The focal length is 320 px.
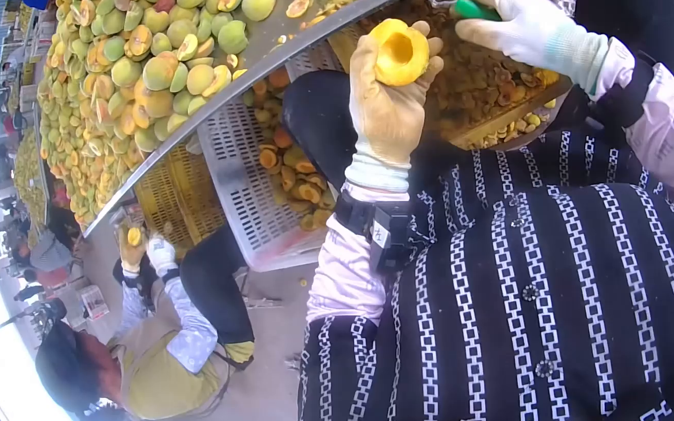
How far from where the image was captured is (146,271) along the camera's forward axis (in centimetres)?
98.3

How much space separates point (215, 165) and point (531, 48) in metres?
0.776

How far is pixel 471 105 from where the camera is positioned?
62.4cm

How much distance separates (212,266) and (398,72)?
0.643 m

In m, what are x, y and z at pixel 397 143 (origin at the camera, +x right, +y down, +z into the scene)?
(0.057, -0.063, 0.291)

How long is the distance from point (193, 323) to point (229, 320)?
10.6 cm

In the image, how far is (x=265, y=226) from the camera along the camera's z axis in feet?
2.917

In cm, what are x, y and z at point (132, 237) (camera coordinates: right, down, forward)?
(-73.4, 11.0, 94.4)

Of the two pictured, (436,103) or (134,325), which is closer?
(436,103)

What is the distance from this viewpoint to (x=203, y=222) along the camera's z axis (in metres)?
1.033

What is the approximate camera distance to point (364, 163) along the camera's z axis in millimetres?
303

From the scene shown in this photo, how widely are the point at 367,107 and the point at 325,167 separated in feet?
0.592

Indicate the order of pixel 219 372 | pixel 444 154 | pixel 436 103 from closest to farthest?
pixel 444 154
pixel 436 103
pixel 219 372

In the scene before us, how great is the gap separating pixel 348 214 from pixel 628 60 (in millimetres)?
290

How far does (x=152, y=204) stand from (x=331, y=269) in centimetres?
118.4

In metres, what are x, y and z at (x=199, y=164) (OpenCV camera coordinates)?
(-0.509, -0.155, 1.069)

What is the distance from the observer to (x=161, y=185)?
4.068ft

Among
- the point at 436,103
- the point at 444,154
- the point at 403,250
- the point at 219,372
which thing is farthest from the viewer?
the point at 219,372

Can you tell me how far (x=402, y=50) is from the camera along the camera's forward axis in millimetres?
273

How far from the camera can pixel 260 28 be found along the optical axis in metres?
0.472

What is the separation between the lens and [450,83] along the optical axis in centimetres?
63.9
